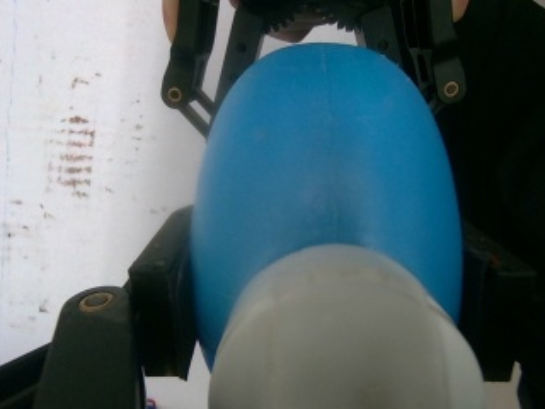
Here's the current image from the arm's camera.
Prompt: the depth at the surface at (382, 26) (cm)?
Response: About 12.2 centimeters.

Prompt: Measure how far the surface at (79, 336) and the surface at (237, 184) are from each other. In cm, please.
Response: The distance is about 3.7 centimeters.

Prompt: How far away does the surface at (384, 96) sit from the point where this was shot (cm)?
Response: 7.2 centimeters or so.

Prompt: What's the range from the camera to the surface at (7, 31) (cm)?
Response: Somewhere near 32.4 centimeters.

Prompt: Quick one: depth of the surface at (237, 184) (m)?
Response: Roughly 0.071 meters from the viewpoint.

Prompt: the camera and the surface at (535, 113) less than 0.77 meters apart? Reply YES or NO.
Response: YES

